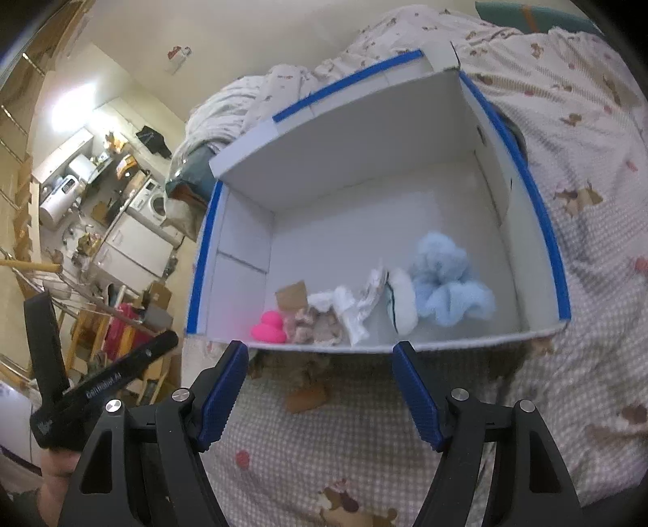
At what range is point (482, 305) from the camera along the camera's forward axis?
163mm

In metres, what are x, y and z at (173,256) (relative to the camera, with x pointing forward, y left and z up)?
(2.471, 1.699, 0.280)

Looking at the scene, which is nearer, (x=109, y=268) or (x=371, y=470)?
(x=371, y=470)

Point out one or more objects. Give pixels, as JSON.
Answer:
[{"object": "cluttered kitchen counter", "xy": [96, 166]}, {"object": "small sticker", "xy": [177, 55]}, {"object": "bright ceiling light", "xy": [73, 109]}]

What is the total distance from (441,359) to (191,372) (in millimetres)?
419

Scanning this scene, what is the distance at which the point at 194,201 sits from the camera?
0.574 meters

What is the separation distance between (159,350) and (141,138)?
3524 millimetres

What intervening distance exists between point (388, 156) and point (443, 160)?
7.1 centimetres

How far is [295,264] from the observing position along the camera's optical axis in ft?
1.144

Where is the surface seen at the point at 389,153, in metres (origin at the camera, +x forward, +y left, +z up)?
(0.265, -0.081, 0.154)

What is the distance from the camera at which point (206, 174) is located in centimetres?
59.0

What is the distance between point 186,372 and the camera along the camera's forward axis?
0.416 m

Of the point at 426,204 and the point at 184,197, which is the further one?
the point at 184,197

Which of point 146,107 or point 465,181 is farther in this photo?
point 146,107

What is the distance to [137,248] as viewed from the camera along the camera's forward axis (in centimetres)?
211.1

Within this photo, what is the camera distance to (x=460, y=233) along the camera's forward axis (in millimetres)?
229

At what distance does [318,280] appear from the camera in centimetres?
31.7

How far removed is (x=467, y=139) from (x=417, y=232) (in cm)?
13.4
